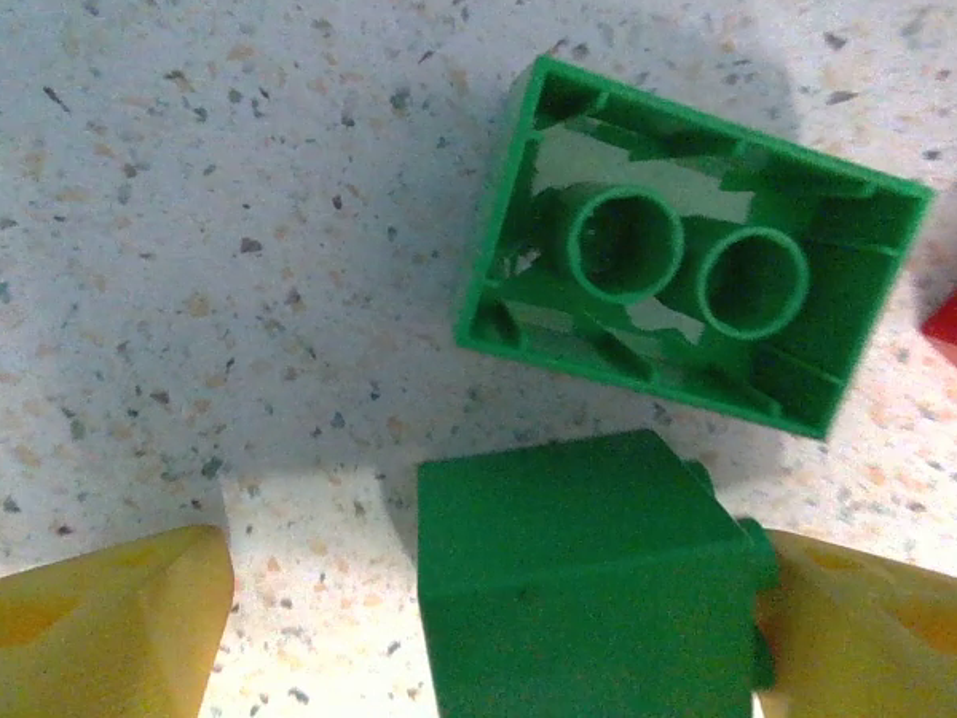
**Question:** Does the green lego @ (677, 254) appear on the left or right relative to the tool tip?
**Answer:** Right

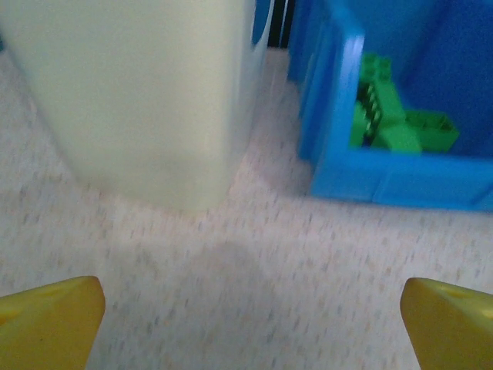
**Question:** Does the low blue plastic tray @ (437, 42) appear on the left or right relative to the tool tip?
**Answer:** Right

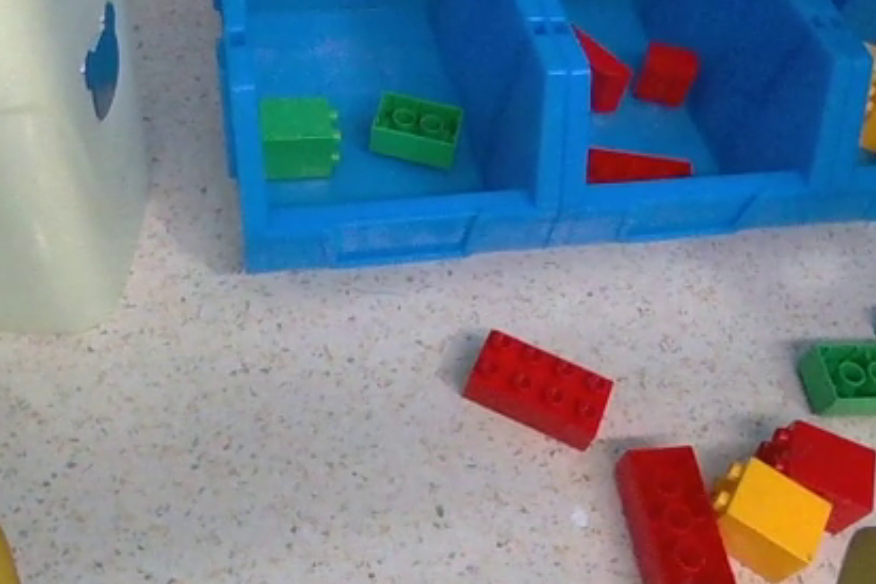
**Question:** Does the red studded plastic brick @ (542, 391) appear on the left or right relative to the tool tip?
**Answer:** Right

